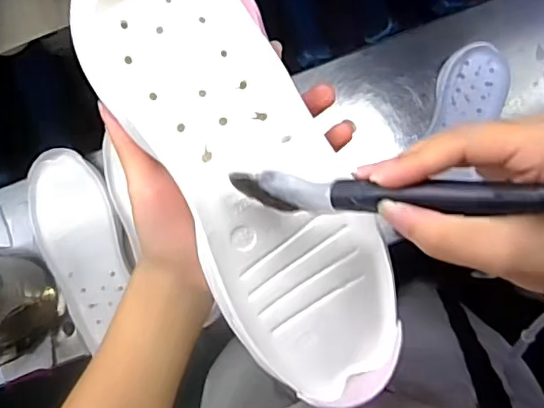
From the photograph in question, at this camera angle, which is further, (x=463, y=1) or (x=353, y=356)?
(x=463, y=1)

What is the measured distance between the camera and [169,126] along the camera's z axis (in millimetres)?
285

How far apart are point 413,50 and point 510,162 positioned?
47.6 centimetres

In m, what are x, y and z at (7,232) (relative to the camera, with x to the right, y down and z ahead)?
(-0.311, 0.034, 0.654)

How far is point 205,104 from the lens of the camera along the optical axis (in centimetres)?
28.9

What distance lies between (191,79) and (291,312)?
0.460 ft

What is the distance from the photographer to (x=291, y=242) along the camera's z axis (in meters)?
0.315

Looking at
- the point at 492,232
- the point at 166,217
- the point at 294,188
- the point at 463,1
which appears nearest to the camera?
the point at 492,232

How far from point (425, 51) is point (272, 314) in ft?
1.507

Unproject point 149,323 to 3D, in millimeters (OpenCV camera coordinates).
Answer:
(-70, 68, 321)

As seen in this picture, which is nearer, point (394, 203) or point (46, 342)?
point (394, 203)

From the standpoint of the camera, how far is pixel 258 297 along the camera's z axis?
1.028 feet

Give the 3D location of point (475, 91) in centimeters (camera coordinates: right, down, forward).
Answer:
(22.7, -12.6, 63.1)

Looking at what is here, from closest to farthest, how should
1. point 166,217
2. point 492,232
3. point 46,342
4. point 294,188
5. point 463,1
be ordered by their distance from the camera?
point 492,232
point 294,188
point 166,217
point 46,342
point 463,1

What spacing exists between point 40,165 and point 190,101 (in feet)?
1.362

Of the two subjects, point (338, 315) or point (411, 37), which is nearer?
point (338, 315)

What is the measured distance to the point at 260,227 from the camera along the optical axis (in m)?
0.309

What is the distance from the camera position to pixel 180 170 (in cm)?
28.9

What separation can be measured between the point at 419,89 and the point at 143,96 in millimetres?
459

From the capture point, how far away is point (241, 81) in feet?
0.958

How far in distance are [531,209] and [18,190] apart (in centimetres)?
59.2

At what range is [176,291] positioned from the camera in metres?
0.318

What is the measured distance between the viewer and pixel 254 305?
12.32 inches
